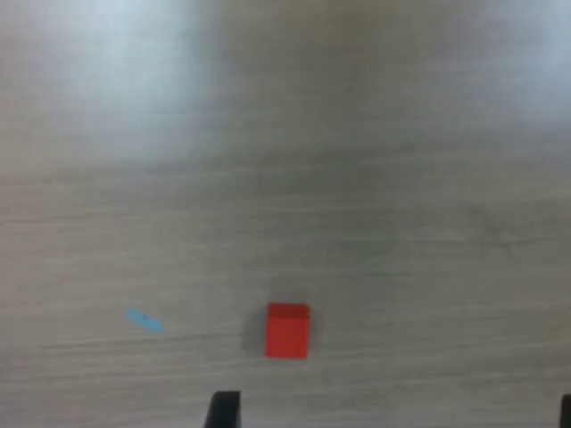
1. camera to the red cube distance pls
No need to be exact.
It's roughly 32 centimetres from the lens.
